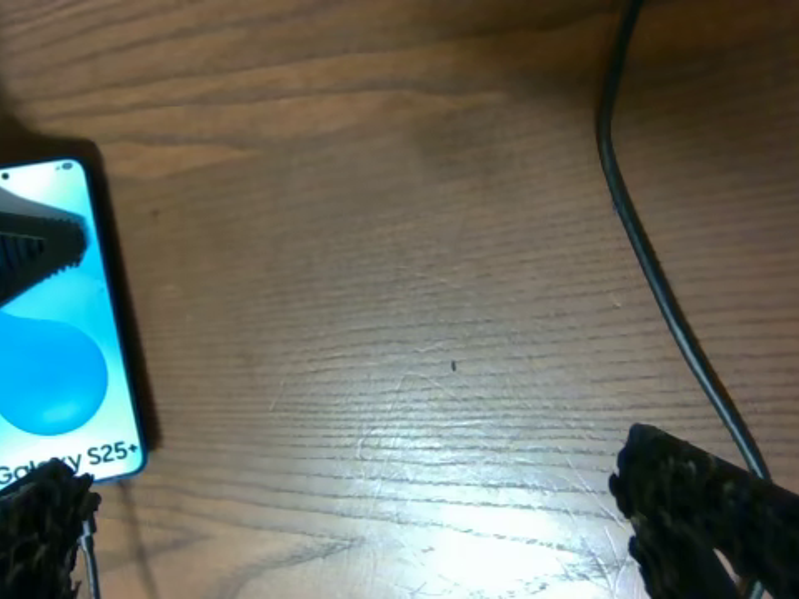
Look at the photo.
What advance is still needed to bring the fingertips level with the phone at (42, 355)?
0.151 meters
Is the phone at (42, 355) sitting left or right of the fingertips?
left
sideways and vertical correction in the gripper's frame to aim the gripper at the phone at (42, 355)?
left 0.139 meters, then down 0.062 meters
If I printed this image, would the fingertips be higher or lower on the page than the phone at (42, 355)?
lower
